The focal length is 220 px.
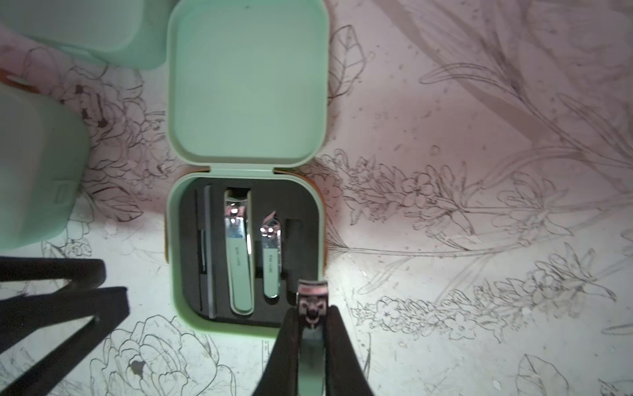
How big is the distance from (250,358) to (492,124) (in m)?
0.236

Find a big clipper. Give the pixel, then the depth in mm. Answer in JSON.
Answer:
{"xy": [238, 261], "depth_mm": 153}

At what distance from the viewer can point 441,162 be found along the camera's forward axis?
14.8cm

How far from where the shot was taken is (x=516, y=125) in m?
0.142

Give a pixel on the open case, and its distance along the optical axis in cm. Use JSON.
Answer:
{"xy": [173, 261], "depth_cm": 15.6}

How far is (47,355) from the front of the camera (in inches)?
3.63

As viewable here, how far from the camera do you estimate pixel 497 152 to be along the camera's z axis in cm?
14.4

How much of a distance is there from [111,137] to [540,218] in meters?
0.310

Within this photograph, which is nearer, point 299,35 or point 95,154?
point 299,35

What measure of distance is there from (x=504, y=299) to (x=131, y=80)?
0.994 feet

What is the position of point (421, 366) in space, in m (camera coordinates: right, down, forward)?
(0.081, 0.119, 0.164)

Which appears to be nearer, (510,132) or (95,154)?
(510,132)

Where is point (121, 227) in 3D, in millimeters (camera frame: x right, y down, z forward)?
(-151, 26, 177)

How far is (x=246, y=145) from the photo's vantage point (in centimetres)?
15.8

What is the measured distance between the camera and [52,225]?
171 mm

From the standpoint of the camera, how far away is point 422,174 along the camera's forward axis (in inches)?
5.89

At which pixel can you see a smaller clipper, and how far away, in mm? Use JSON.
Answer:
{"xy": [271, 264], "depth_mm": 154}

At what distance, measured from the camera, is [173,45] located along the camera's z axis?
0.501ft

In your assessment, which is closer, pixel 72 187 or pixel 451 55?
pixel 451 55

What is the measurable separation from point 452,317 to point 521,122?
130 millimetres

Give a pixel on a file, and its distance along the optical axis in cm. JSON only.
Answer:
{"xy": [208, 253], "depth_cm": 15.6}
